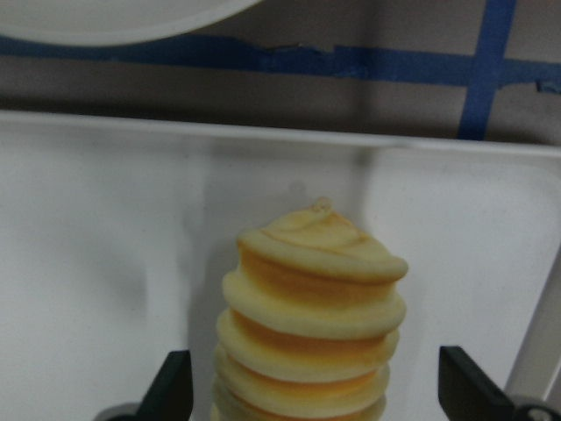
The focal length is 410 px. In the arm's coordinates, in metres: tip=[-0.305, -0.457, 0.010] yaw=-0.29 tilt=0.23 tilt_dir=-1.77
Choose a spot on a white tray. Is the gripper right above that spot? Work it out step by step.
White tray: pixel (124, 212)
Where the gripper would land: (312, 357)
Offset right in the picture ≈ -0.068 m
Offset up in the picture ≈ 0.058 m
Picture right, in the arm's axes = (cos(yaw), sin(yaw)) = (cos(-0.29), sin(-0.29)) = (0.958, -0.286)
Picture up, in the arm's axes = (-sin(yaw), cos(yaw)) = (0.286, 0.958)
Move = offset right × picture right + offset up × picture up = -0.068 × (0.958, -0.286) + 0.058 × (0.286, 0.958) = (-0.049, 0.075) m
Target = tip + move = (-0.305, -0.457) + (-0.049, 0.075) = (-0.354, -0.382) m
Distance to move = √((-0.049)² + 0.075²) = 0.090 m
Lined up (within 0.02 m)? 0.090 ≥ 0.02, so no
